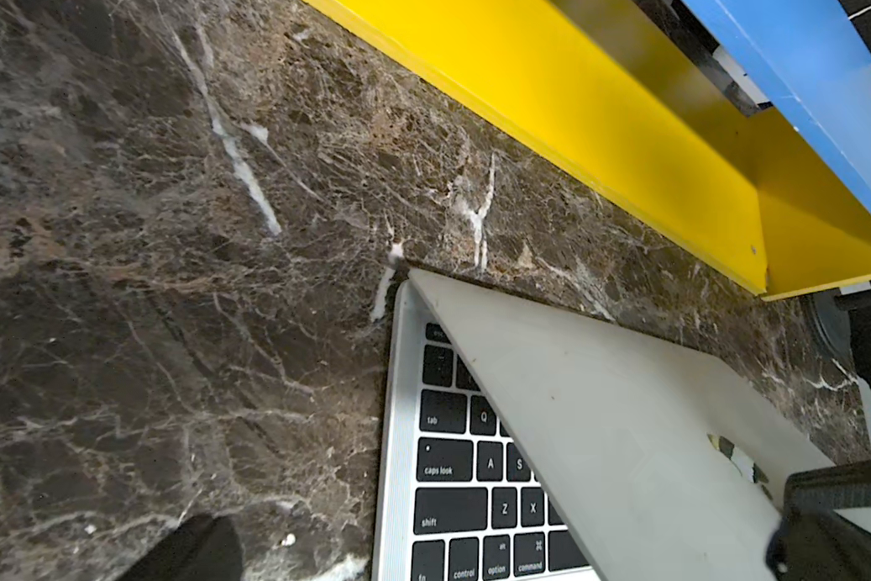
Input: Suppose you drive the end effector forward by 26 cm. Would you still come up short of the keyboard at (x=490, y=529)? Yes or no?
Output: no
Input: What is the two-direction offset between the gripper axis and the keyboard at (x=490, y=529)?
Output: 0.7 cm to the left / 14.5 cm down
